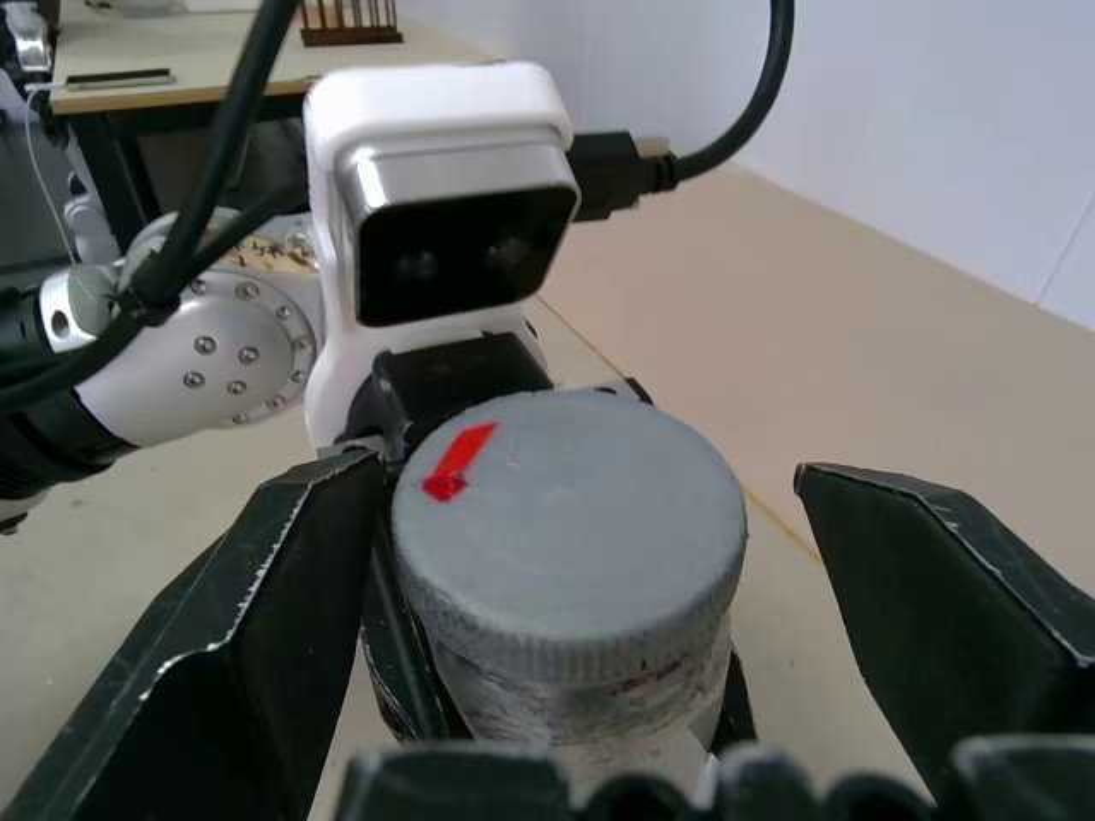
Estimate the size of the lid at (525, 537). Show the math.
Real span ≈ 4.5 cm
Endpoints: (396, 537), (745, 537)
Apparent span = 745 - 396 = 349 px
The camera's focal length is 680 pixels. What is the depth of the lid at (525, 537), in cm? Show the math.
Depth = focal length × real span / apparent span = 680 × 4.5 / 349 = 8.8 cm
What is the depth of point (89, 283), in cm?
20.2
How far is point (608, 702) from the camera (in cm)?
8.2
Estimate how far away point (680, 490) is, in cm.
9.3
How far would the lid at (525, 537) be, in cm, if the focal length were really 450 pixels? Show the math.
Depth = focal length × real span / apparent span = 450 × 4.5 / 349 = 5.8 cm
